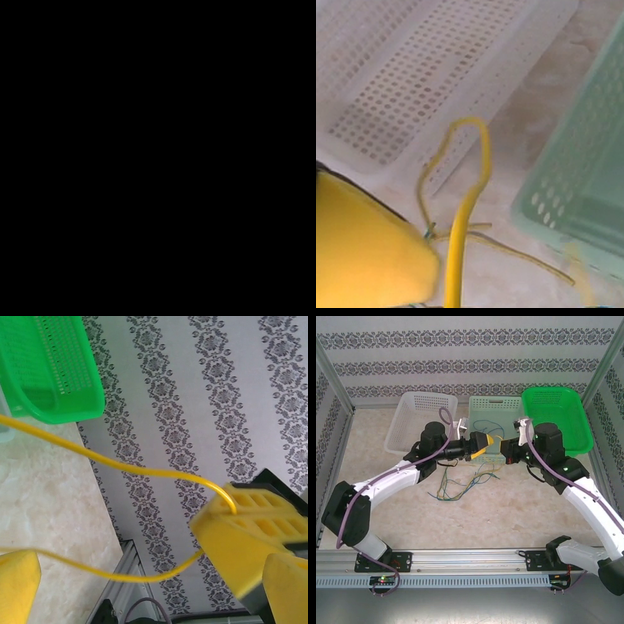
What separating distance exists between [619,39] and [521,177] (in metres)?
0.144

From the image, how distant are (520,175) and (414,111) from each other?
0.492ft

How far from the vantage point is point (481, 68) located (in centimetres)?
39.4

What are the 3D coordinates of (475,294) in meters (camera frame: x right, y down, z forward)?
(0.004, 0.115, 0.406)

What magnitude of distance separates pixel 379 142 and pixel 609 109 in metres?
0.244

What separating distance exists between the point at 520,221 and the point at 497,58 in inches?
5.78

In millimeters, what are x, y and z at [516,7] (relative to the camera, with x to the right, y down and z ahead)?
(53, -170, 573)

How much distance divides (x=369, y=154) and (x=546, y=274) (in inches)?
9.24

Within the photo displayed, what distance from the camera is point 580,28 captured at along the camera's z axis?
20.71 inches

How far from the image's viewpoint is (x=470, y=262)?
42.3cm

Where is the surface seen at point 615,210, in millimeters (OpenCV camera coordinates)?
(116, 45, 400)

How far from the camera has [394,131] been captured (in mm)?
531

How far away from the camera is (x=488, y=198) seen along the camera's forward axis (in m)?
0.450

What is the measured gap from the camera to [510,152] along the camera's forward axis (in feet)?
1.541

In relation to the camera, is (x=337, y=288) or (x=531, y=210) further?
(x=531, y=210)

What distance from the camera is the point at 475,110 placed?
0.432 meters

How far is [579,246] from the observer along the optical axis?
0.310 m

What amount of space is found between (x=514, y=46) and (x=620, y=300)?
22.6cm

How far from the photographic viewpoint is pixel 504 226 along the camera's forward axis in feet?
1.409
